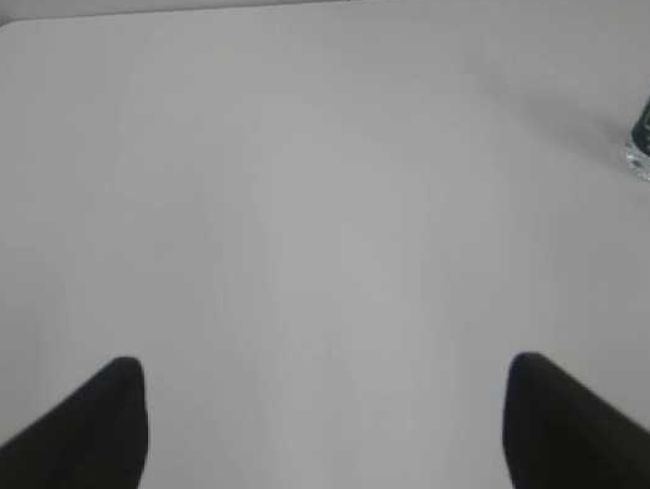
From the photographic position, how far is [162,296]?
1.430ft

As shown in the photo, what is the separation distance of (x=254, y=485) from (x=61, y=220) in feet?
0.873

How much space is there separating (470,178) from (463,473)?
248mm

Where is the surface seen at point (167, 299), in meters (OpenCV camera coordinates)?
(-0.113, 0.039, 0.434)

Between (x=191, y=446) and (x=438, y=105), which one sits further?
(x=438, y=105)

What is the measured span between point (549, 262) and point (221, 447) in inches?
10.52

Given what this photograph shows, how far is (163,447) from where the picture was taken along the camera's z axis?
1.202 feet

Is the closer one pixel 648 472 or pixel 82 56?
pixel 648 472

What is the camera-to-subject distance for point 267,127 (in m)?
0.556

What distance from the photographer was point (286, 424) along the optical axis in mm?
375

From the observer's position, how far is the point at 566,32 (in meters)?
0.657

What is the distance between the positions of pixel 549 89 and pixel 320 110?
0.736 feet

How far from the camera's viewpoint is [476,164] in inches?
20.60

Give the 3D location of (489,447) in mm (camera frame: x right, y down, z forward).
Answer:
(96, 119, 366)

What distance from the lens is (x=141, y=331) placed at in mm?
417

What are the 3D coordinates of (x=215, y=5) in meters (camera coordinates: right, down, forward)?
(-0.125, -0.273, 0.684)

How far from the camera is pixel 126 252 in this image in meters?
0.462

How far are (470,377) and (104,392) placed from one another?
328 mm

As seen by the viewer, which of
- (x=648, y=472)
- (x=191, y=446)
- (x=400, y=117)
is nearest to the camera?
(x=648, y=472)

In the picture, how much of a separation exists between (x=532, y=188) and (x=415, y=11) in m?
0.292

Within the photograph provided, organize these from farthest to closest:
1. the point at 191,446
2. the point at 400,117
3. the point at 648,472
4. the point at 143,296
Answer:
1. the point at 400,117
2. the point at 143,296
3. the point at 191,446
4. the point at 648,472

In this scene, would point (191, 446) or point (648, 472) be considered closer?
point (648, 472)

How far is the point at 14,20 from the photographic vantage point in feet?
2.205
